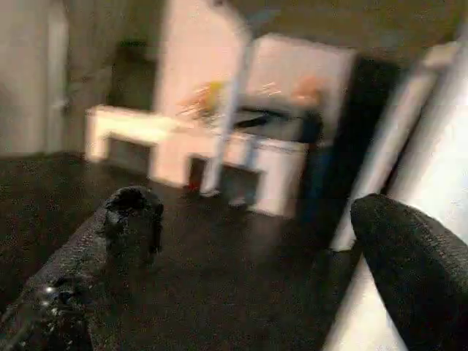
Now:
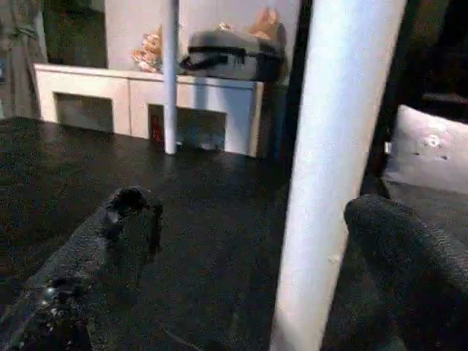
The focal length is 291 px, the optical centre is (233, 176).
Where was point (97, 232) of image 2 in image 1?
on the gripper
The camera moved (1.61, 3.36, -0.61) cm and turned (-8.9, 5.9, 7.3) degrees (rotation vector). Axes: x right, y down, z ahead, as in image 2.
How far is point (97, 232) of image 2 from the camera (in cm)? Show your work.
Match in image 1: it moves with the camera, so can't triangulate
Depth by eye ≈ 7.0 cm
